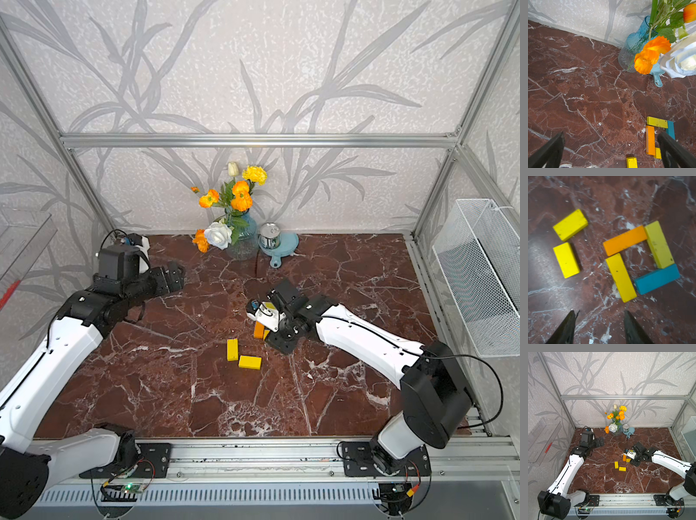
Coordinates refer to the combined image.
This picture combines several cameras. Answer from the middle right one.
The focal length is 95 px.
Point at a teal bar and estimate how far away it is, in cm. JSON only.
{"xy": [657, 278], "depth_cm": 19.5}
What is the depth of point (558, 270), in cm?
19.8
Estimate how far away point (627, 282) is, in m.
0.191
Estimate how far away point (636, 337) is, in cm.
6.4
